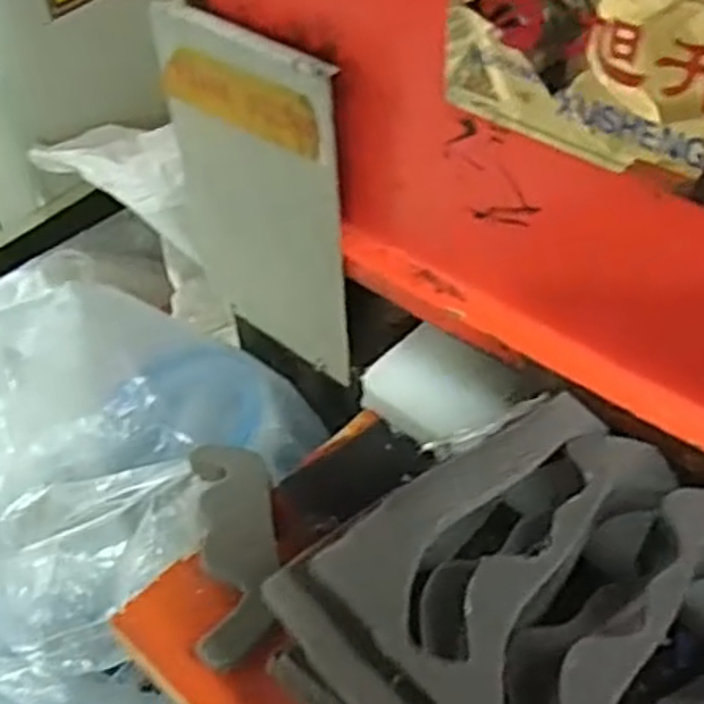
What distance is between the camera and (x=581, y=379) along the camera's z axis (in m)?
0.564

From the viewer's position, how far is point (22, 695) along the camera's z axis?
64.9 centimetres

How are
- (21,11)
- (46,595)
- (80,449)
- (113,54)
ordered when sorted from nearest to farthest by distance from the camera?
(46,595)
(80,449)
(21,11)
(113,54)

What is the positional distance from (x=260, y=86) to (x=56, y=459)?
0.333m

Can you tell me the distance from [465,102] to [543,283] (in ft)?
0.410

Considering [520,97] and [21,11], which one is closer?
[520,97]

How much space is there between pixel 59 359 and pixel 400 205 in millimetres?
302

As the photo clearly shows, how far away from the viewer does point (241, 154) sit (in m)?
0.655

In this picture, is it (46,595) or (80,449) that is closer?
(46,595)

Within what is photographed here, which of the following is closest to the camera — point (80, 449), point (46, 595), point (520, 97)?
point (520, 97)

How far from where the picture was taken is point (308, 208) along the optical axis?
0.634 metres

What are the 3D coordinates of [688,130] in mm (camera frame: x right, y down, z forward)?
(160, -106, 434)

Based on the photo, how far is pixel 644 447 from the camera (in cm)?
55.3

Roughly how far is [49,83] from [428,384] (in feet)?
1.997

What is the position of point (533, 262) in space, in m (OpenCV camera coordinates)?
(0.113, -0.056, 0.562)

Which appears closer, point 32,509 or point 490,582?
point 490,582

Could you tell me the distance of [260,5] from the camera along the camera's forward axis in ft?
1.947

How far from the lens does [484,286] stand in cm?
60.3

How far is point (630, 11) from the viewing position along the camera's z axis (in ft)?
1.374

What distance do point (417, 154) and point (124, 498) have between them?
1.069 feet

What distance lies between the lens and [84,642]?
65.2 cm

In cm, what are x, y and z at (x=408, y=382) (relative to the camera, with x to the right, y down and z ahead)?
(4.1, 2.3, 65.8)

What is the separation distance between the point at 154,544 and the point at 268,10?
0.380 meters
